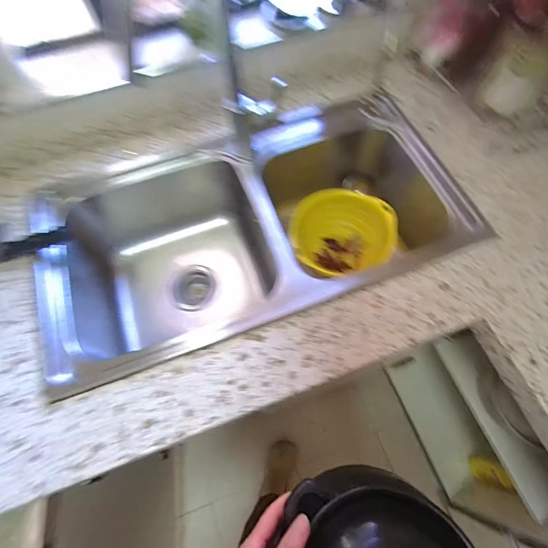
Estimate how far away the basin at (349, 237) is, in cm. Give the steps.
Edges: (288, 232), (398, 232)
Physical span ≈ 24.9 cm
Span in pixels = 398 − 288 = 110 px
Focal length ≈ 330 px
Distance from the camera = focal length × physical span ÷ span in pixels = 330 × 24.9 ÷ 110 = 74.7 cm
